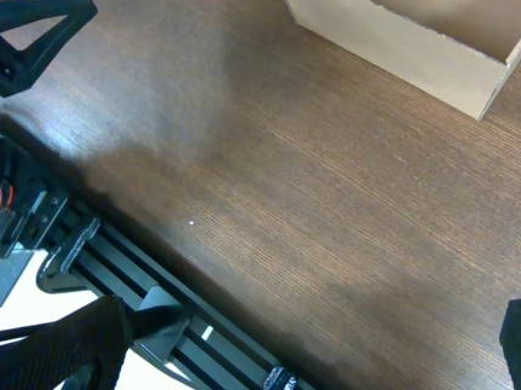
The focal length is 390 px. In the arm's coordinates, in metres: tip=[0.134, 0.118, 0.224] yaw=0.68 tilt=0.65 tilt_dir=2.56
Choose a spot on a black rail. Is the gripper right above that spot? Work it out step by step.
Black rail: at (210, 362)
Where the gripper would land: (381, 266)
Offset right in the picture ≈ -0.141 m
Offset up in the picture ≈ -0.081 m
Picture right, in the arm's axes = (cos(yaw), sin(yaw)) = (cos(0.68), sin(0.68)) = (0.778, 0.629)
Picture up, in the arm's axes = (-sin(yaw), cos(yaw)) = (-0.629, 0.778)
Move = offset right × picture right + offset up × picture up = -0.141 × (0.778, 0.629) + (-0.081) × (-0.629, 0.778) = (-0.059, -0.152) m
Goal = tip + move = (0.134, 0.118) + (-0.059, -0.152) = (0.075, -0.034) m
Length of the move = √((-0.059)² + (-0.152)²) = 0.163 m
Lined up (within 0.02 m)? 0.163 ≥ 0.02, so no
